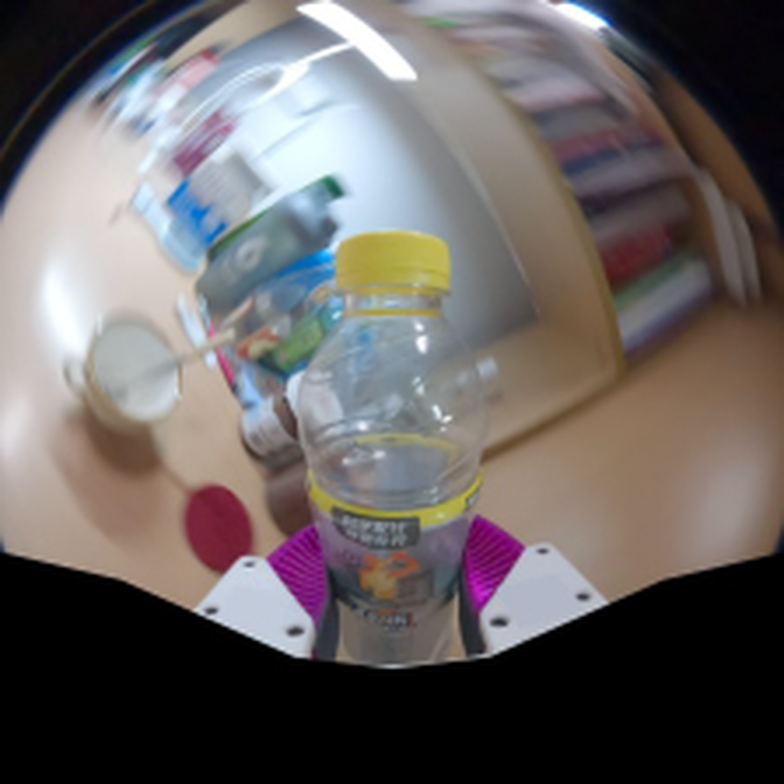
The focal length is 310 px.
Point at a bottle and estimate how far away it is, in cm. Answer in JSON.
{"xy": [393, 418], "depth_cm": 7.6}
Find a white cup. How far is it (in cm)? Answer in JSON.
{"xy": [145, 348], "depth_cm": 19.5}
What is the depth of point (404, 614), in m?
0.09
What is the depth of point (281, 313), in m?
0.38
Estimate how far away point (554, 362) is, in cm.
41.0
